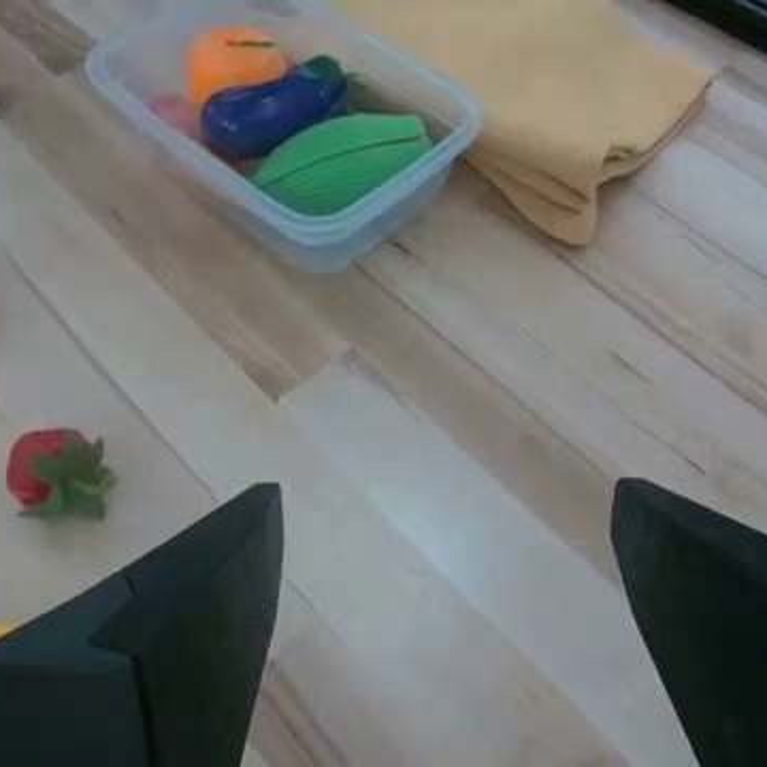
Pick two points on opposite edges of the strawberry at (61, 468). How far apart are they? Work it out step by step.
Actual size ≈ 3.1 cm
Edge pixels: (61, 429), (61, 514)
Apparent size = 514 - 429 = 85 px
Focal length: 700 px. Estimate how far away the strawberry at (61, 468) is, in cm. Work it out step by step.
Distance = focal length · actual size / apparent size = 700 · 3.1 / 85 = 25.5 cm
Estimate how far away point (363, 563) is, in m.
0.262
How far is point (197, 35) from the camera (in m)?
0.367
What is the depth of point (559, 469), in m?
0.287
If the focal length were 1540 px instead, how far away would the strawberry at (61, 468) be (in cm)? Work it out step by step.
Distance = focal length · actual size / apparent size = 1540 · 3.1 / 85 = 56.2 cm
